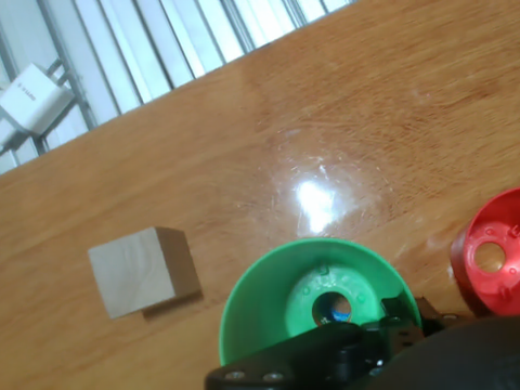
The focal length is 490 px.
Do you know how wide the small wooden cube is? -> I'd say 6.4 centimeters.
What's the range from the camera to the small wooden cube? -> The small wooden cube sits about 31.8 centimeters away.
